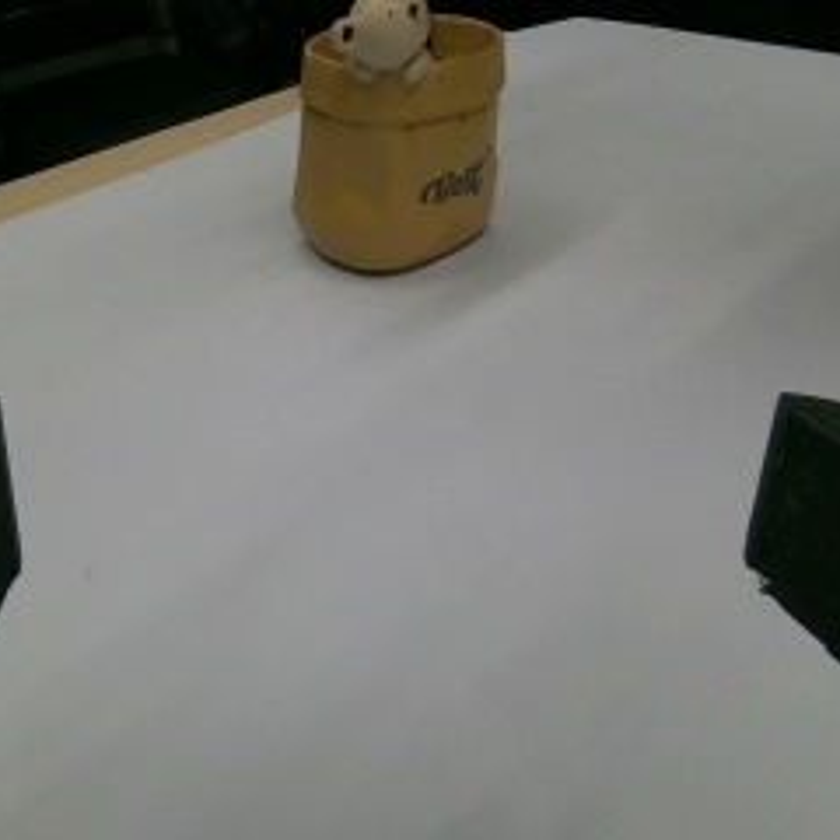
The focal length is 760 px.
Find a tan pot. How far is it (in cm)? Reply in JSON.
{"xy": [397, 166], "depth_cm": 27.5}
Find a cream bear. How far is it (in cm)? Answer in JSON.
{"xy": [383, 36], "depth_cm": 24.2}
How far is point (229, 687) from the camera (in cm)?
16.9
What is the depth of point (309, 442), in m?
0.230
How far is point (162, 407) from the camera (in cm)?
24.7
